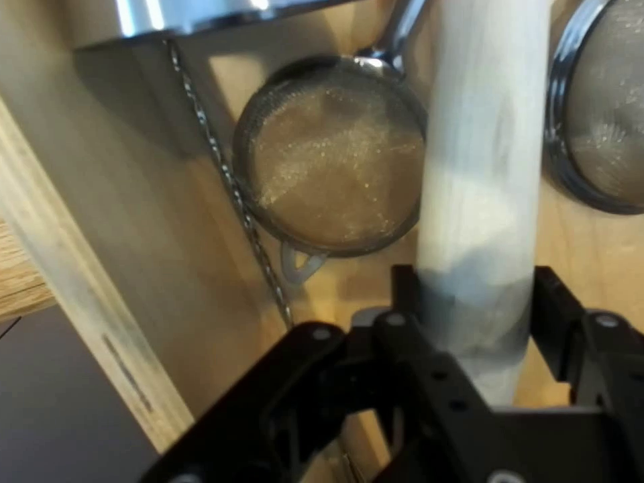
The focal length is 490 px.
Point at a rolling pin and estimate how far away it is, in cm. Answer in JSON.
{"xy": [488, 180], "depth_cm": 14.1}
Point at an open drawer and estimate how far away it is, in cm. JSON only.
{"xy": [49, 229], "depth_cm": 9.7}
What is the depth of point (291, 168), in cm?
18.2
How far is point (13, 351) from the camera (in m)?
0.606
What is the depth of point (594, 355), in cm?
10.8
